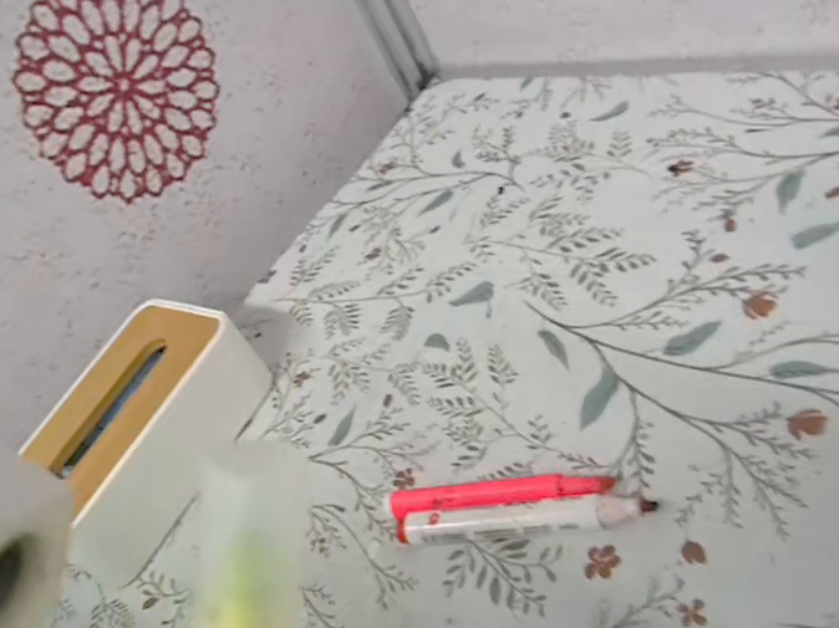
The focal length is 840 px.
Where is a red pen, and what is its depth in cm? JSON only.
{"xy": [522, 489], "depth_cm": 40.8}
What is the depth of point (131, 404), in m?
0.559
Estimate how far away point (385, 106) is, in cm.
82.8
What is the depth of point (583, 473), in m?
0.412
